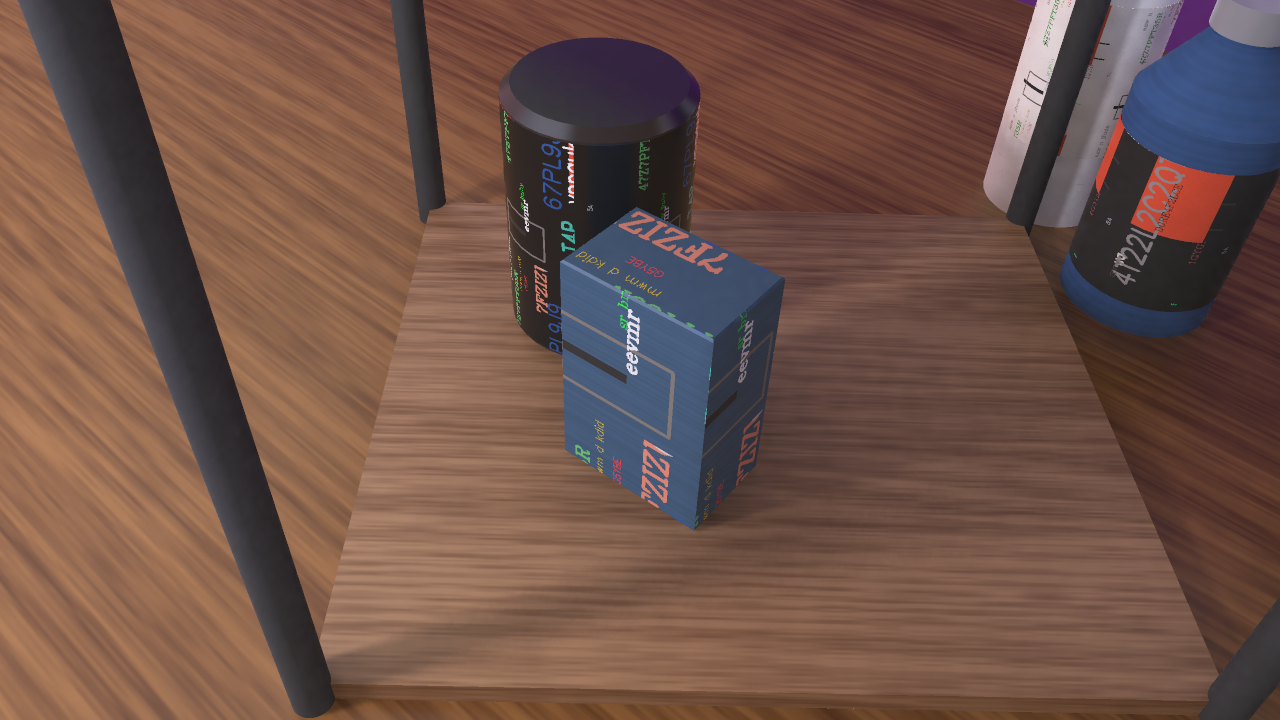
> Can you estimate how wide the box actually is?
2.8 inches
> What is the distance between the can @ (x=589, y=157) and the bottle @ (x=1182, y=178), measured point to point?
9.4 inches
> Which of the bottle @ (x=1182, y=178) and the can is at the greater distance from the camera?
The bottle
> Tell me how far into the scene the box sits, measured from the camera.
13.1 inches
